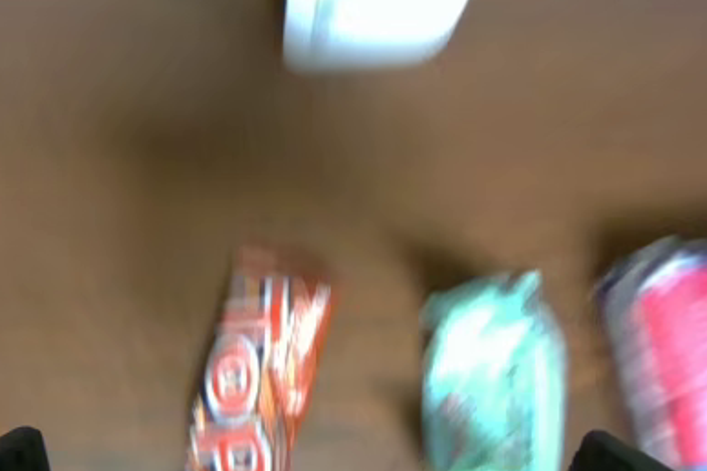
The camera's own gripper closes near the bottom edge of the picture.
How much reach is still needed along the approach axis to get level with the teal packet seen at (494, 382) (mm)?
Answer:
119
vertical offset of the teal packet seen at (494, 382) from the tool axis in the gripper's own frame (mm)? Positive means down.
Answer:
77
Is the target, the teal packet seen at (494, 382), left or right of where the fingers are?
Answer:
right
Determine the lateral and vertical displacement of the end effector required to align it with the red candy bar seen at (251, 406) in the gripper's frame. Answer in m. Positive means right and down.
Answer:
-0.022, 0.088
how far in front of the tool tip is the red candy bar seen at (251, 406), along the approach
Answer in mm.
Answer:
118
